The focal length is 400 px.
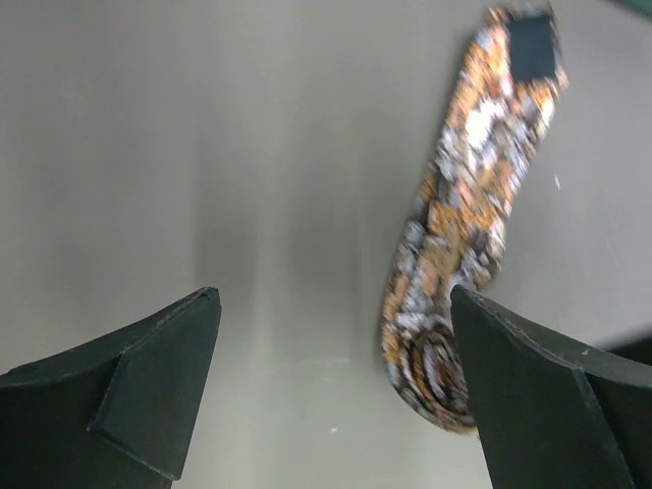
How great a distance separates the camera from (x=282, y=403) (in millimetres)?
219

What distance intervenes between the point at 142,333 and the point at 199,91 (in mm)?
143

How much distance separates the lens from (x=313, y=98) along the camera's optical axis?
22.2cm

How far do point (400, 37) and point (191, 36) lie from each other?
0.124 metres

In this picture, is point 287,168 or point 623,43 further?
point 623,43

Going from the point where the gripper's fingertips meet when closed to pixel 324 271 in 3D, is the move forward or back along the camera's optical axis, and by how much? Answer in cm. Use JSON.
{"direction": "forward", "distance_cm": 7.8}

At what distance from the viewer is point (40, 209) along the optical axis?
0.175 meters

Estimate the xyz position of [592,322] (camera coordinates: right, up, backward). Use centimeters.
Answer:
(21.0, -6.2, -31.7)

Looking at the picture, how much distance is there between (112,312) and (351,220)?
0.435 feet

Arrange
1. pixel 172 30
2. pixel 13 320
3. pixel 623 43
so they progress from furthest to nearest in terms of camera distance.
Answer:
pixel 623 43 → pixel 172 30 → pixel 13 320

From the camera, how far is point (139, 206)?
190 mm

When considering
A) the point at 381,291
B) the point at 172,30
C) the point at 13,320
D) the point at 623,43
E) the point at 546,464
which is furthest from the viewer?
the point at 623,43

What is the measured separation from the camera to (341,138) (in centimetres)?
22.9

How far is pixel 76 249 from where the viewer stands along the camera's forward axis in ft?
0.592

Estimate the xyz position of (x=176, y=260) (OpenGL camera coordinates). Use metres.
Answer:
(-0.077, -0.008, -0.197)

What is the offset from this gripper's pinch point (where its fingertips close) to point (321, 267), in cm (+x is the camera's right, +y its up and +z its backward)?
(-0.7, 0.7, -7.7)

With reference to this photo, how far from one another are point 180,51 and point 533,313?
284 millimetres

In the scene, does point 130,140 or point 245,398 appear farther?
point 245,398

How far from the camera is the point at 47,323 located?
0.177m

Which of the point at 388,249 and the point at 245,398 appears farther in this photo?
the point at 388,249

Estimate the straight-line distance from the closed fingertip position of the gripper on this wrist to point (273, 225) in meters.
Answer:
0.079

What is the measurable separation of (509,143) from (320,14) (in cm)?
15.4

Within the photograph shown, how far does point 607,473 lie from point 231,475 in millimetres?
193

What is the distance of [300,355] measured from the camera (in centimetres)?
22.2

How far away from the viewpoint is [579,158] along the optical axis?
30.6 cm

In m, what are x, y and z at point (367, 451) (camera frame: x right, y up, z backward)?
(0.022, -0.125, -0.240)

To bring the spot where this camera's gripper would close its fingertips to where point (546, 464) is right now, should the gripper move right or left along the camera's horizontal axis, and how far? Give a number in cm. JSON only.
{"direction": "right", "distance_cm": 4.4}
